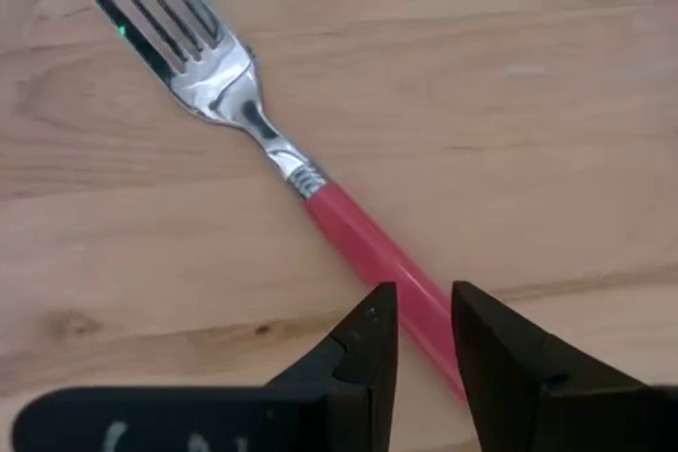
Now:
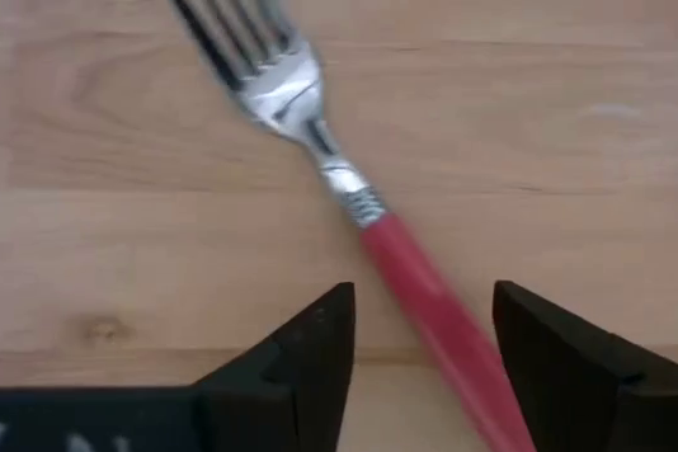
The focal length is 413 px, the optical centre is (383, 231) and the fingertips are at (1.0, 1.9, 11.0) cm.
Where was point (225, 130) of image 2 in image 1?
[170, 124]
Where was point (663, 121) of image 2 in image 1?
[571, 74]
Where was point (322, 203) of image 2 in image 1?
[270, 182]
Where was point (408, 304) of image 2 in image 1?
[359, 266]
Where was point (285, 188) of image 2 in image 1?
[233, 173]
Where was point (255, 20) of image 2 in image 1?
[184, 19]
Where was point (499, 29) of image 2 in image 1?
[411, 7]
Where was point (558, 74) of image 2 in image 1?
[470, 42]
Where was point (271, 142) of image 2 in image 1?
[214, 131]
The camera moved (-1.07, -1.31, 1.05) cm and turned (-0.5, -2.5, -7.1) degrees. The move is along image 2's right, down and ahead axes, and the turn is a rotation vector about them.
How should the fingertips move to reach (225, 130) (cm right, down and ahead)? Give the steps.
Same point in image 1: (170, 124)
Lens distortion: small
With the camera's turn undone = (170, 124) rotated by (0.5, 2.5, 7.1) degrees = (206, 98)
Disparity in y = 98 − 130 = -32 px
Pixels from centre = 98 − 231 = -133 px
Depth = (focal length × move down − pixels from centre × move ahead) ÷ disparity = (413 × (-1.31) − (-133) × 1.05) ÷ (-32) = (-541.03 − (-139.65)) ÷ (-32) = -401.38 ÷ (-32) = 12.5 cm
Right of the camera = (x − centre x) × depth ÷ focal length = (225 − 383) × 12.5 ÷ 413 = -4.8 cm
Down from the camera = (y − centre y) × depth ÷ focal length = (130 − 231) × 12.5 ÷ 413 = -3.1 cm
Offset = (right, down, depth) − fingertips = (-4.8, -3.1, 12.5) − (1.0, 1.9, 11.0) = (-5.8, -5.0, 1.5) cm
Would closing now pinch that exact spot? no
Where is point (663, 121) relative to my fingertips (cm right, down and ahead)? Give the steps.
Same point in image 1: (571, 74)
Lens distortion: small
With the camera's turn undone = (571, 74) rotated by (0.5, 2.5, 7.1) degrees = (613, 93)
Disparity in x = 613 − 663 = -50 px
Pixels from centre = 613 − 383 = 230 px
Depth = (focal length × move right − pixels from centre × move ahead) ÷ disparity = (413 × (-1.07) − 230 × 1.05) ÷ (-50) = (-441.91 − 241.5) ÷ (-50) = -683.41 ÷ (-50) = 13.7 cm
Right of the camera = (x − centre x) × depth ÷ focal length = (663 − 383) × 13.7 ÷ 413 = 9.3 cm
Down from the camera = (y − centre y) × depth ÷ focal length = (121 − 231) × 13.7 ÷ 413 = -3.6 cm
Offset = (right, down, depth) − fingertips = (9.3, -3.6, 13.7) − (1.0, 1.9, 11.0) = (8.3, -5.5, 2.7) cm
Would closing now pinch that exact spot? no
